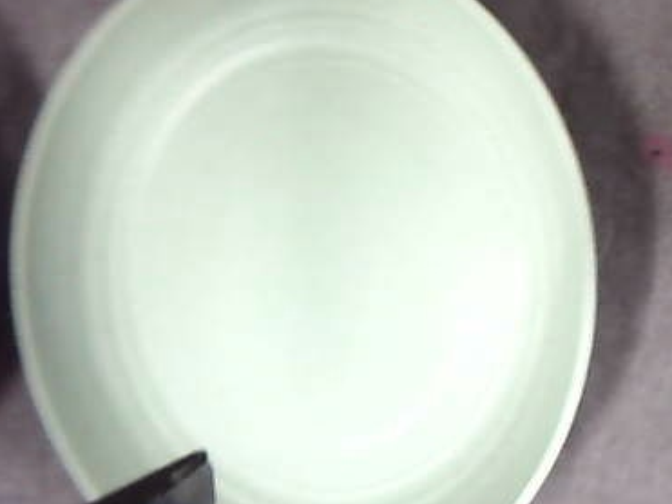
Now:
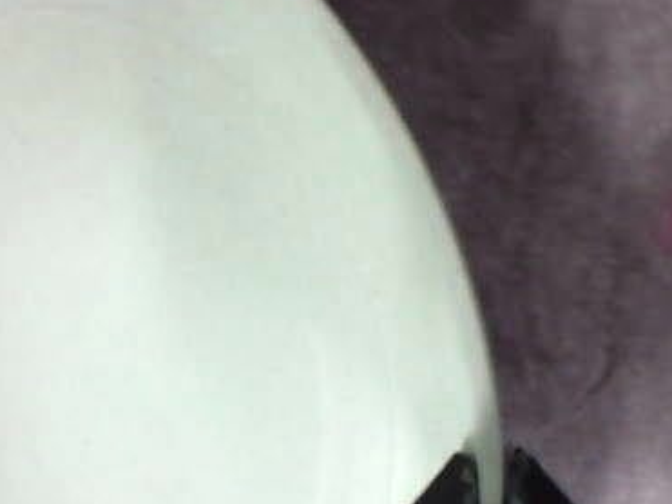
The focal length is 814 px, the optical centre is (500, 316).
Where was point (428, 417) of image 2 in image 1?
[505, 276]
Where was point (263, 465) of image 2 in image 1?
[399, 323]
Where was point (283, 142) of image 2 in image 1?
[426, 117]
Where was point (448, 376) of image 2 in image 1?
[518, 248]
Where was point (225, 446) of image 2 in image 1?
[375, 314]
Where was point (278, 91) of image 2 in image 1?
[425, 89]
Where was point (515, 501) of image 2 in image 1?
on the gripper
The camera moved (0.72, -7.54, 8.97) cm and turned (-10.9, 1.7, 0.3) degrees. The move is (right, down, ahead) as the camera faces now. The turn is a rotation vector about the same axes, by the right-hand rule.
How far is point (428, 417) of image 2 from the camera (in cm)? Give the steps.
Match in image 1: (505, 276)
Lens distortion: small
Corrected for the turn = (505, 276) rotated by (10.9, -1.7, -0.3) degrees = (480, 117)
Parallax in y = 117 - 417 = -300 px
Pixels from centre = 117 - 316 = -199 px
Depth = (focal length · move down - pixels from centre · move ahead) / parallax = (814 · (-7.54) - (-199) · 8.97) / (-300) = (-6137.56 - (-1785.03)) / (-300) = -4352.53 / (-300) = 14.5 cm
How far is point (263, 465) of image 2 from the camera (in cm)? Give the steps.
Match in image 1: (399, 323)
Lens distortion: small
Corrected for the turn = (399, 323) rotated by (10.9, -1.7, -0.3) degrees = (372, 167)
Parallax in y = 167 - 465 = -298 px
Pixels from centre = 167 - 316 = -149 px
Depth = (focal length · move down - pixels from centre · move ahead) / parallax = (814 · (-7.54) - (-149) · 8.97) / (-298) = (-6137.56 - (-1336.53)) / (-298) = -4801.03 / (-298) = 16.1 cm
